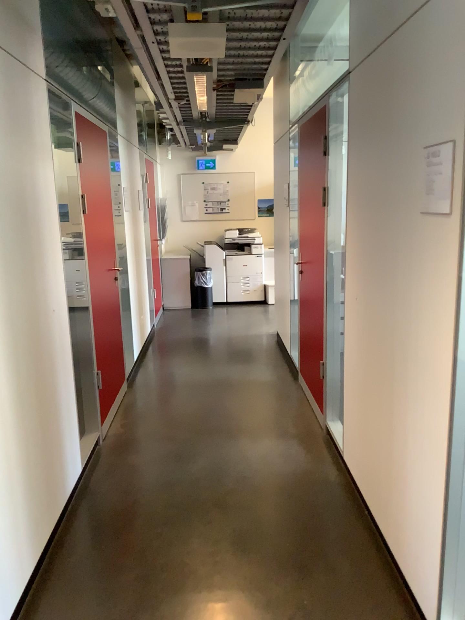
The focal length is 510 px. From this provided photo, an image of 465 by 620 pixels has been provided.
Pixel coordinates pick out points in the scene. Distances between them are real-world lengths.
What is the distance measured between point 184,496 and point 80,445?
79cm

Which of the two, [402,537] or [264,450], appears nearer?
[402,537]

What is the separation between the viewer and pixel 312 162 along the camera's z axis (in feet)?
11.3

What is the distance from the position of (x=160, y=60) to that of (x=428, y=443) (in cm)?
256

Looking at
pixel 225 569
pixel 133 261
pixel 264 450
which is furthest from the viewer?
pixel 133 261

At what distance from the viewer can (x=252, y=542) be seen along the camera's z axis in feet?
7.77

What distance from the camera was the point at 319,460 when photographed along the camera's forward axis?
3.09 metres

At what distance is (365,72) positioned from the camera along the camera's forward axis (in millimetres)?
2271

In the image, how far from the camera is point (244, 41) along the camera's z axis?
2607mm

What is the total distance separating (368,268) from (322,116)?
4.19 ft

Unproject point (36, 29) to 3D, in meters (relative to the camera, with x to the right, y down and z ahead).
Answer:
(-0.92, -1.29, 2.41)

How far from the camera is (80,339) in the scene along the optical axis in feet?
10.2

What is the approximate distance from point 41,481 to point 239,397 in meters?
2.09

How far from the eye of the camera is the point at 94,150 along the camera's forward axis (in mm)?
3490

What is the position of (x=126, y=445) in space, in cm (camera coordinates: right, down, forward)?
(-69, 93, 336)

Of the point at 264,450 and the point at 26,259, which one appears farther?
the point at 264,450

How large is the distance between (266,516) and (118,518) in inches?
29.2

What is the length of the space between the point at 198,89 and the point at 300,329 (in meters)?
1.90

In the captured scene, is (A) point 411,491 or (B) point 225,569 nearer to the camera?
(A) point 411,491

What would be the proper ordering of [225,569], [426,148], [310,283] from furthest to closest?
1. [310,283]
2. [225,569]
3. [426,148]

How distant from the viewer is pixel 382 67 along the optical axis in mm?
2043

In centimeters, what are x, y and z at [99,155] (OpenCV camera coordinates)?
(-93, -105, 362)

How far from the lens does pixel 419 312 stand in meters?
1.76
